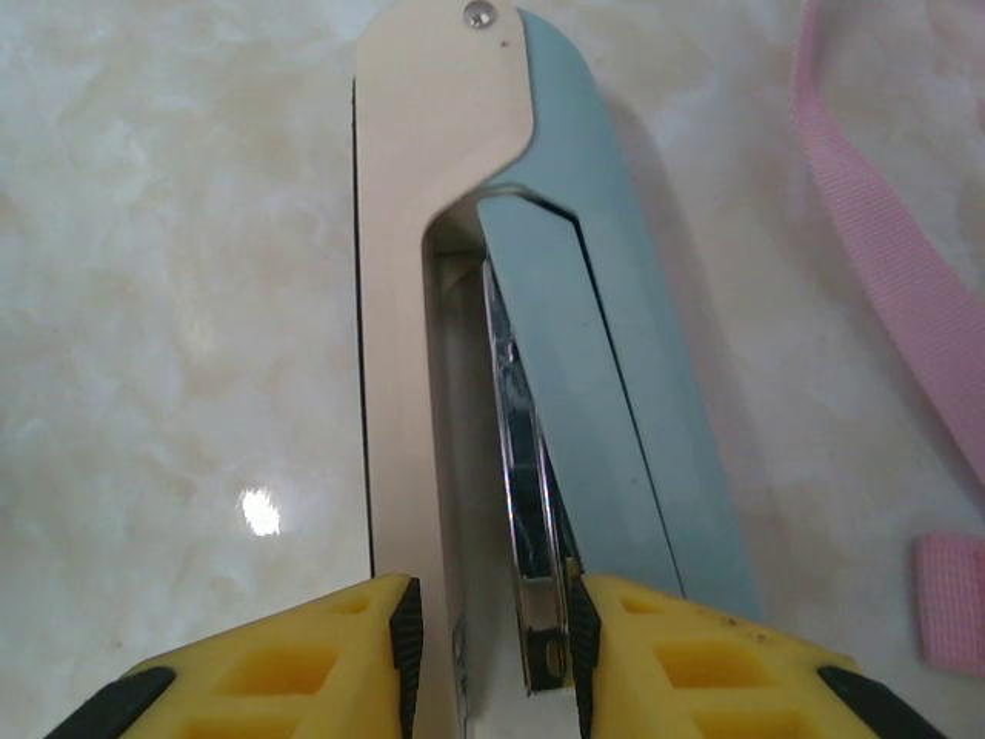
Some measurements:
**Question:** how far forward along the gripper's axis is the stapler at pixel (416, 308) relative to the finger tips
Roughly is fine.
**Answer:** around 37 millimeters

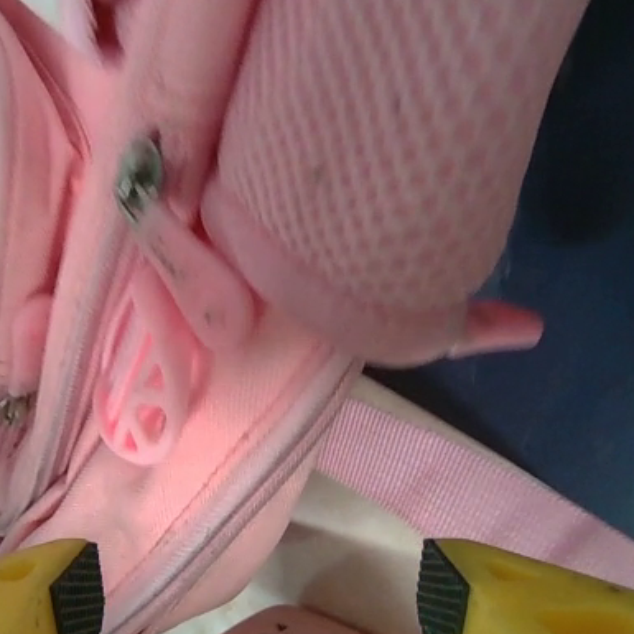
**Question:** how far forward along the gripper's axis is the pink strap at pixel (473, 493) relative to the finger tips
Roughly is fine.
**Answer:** around 63 millimeters

